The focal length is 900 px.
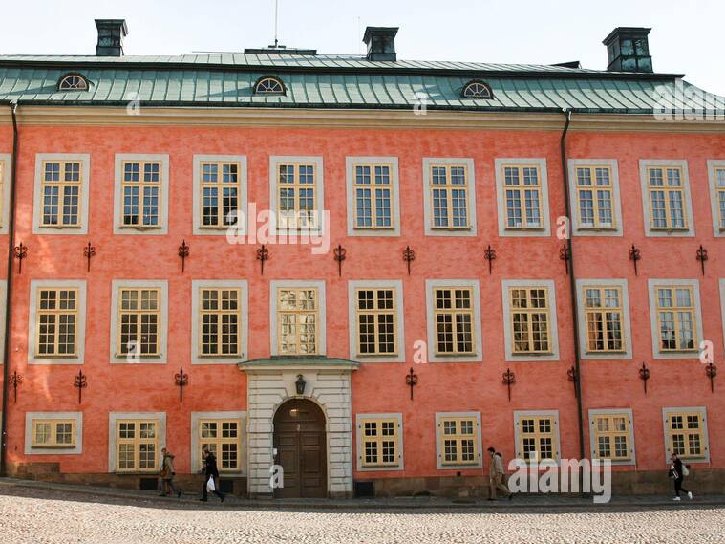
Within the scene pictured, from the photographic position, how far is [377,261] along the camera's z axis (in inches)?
1050

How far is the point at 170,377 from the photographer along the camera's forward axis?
986 inches

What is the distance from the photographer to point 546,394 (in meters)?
26.9

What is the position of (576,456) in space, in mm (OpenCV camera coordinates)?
(6142, 5330, 26676)

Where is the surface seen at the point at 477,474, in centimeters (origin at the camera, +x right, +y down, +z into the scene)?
(325, 579, 2612)

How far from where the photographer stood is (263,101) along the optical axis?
26845 millimetres

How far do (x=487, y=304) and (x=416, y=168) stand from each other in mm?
4598

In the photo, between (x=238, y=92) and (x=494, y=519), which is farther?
(x=238, y=92)

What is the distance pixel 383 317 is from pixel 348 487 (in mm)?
4956

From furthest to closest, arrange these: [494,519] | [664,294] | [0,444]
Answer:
[664,294] → [0,444] → [494,519]

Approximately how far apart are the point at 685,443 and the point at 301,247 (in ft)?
41.5

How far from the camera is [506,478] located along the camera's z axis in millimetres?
26055

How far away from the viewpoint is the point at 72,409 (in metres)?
24.5

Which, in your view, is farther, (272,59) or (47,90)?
(272,59)

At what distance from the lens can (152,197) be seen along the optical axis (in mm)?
25973

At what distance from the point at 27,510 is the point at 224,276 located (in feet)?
31.9

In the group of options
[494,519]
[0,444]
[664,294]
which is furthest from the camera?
[664,294]

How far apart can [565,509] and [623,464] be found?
4491mm

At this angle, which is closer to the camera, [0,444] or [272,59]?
[0,444]

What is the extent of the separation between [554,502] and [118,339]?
12.8 metres

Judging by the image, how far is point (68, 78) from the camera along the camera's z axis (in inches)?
1060

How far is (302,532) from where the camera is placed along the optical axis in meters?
17.0

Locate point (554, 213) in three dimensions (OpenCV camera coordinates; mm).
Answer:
(5797, -1777, 28019)
